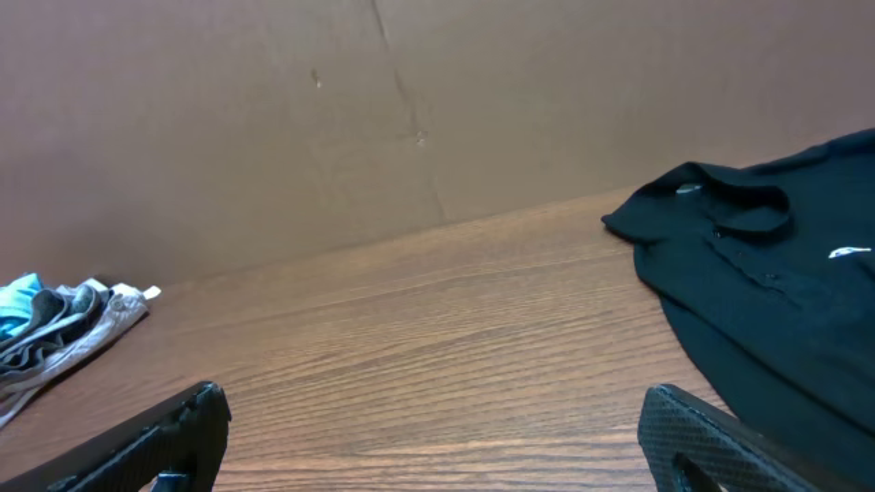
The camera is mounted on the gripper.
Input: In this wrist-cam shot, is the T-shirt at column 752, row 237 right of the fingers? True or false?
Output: true
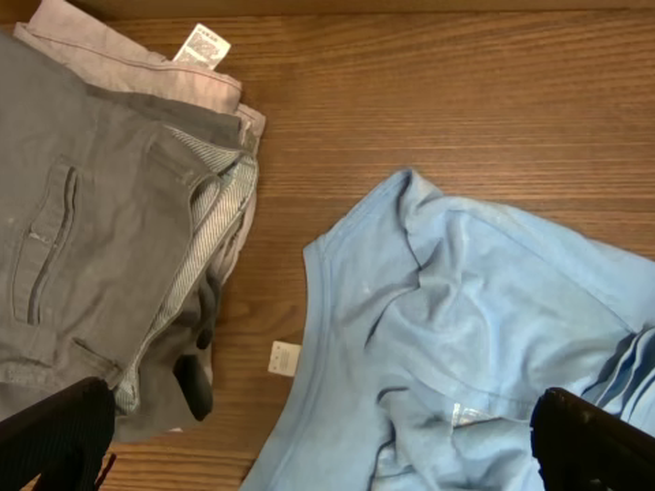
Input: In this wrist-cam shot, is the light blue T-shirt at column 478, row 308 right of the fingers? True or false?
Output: true
